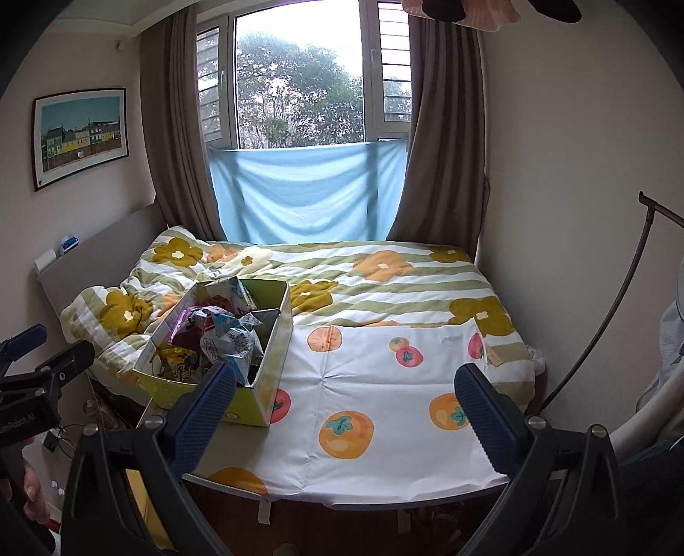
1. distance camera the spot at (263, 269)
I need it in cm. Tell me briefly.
The camera is separated from the spot at (263, 269) by 126 cm.
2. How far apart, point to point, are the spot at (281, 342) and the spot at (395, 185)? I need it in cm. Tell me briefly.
The distance from the spot at (281, 342) to the spot at (395, 185) is 132 cm.
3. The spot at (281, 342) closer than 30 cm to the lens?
no
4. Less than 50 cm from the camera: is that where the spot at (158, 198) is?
no
